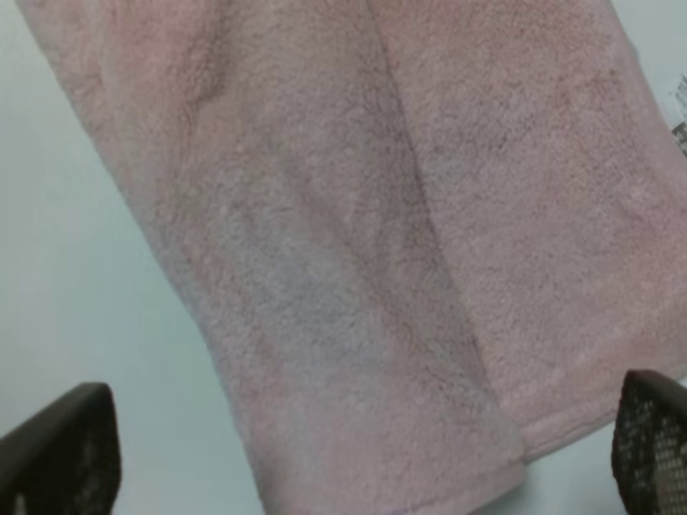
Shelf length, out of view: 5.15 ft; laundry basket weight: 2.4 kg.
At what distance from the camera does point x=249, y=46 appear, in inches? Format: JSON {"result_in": 7.4}
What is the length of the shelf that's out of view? 5.15 ft
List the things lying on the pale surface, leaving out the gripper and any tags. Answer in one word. Towel
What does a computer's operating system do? It manages the computer's hardware and lets other programs run on it.
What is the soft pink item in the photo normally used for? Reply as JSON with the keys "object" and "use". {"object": "towel", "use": "drying things"}
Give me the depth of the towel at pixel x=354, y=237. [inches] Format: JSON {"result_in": 7.5}
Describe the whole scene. A soft pink towel lies folded over itself on a pale, smooth surface. Two dark, ridged gripper fingers show at the lower left and lower right, and part of a white tag with dark markings is visible at the right edge.
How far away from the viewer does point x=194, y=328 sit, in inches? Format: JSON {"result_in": 8.7}
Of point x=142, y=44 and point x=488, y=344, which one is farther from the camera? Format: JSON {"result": "point x=488, y=344"}
